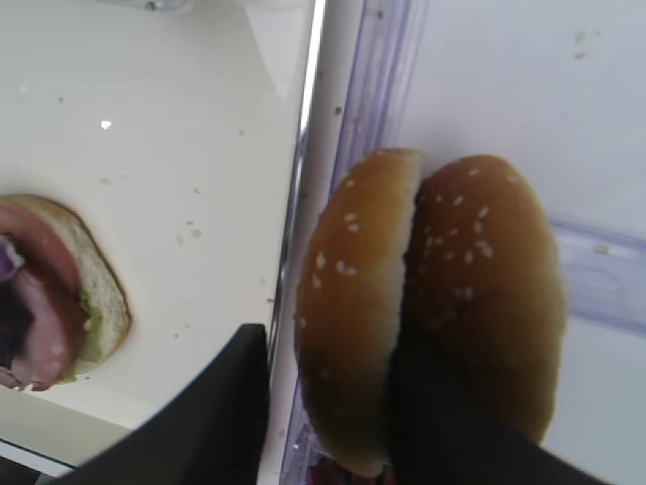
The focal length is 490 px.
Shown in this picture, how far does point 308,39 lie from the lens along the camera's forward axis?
0.547 feet

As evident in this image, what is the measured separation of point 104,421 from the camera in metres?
0.270

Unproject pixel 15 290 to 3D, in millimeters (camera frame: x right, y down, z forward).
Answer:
(-124, 25, 199)

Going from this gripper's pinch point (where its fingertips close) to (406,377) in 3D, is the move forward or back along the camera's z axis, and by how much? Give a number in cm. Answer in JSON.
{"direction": "back", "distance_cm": 2.8}

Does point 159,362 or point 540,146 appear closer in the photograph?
point 540,146

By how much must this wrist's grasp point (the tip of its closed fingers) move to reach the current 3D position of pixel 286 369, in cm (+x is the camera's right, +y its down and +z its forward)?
(-1.8, 3.1, 10.4)

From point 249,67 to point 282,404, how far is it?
0.152 meters

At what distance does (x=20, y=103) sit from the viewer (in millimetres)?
205

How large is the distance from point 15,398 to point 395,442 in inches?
10.74

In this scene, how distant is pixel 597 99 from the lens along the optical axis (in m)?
0.153

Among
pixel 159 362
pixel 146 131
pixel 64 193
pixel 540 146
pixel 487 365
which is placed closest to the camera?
pixel 487 365

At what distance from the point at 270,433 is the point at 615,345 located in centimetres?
14.2

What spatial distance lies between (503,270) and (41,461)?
10.47 inches

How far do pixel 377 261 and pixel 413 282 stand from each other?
2.4 centimetres

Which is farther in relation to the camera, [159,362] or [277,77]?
[159,362]

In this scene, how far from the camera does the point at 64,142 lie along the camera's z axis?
20.7 centimetres

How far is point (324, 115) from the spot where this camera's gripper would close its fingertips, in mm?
93

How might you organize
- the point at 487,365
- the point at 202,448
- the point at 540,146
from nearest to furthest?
the point at 202,448 → the point at 487,365 → the point at 540,146

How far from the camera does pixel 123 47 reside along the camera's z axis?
184 mm

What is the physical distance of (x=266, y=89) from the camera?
6.95 inches

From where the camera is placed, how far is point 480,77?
0.159 meters

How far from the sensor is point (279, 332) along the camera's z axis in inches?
8.43

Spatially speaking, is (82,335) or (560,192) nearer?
(560,192)

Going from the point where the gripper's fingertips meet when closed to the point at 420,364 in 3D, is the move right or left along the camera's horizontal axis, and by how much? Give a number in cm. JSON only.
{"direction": "right", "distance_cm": 1.8}

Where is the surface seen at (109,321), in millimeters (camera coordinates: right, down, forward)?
(-96, 42, 221)

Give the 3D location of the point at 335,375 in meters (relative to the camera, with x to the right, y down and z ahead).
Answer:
(0.002, 0.030, 0.101)

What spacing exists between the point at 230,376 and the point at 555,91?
0.426 feet
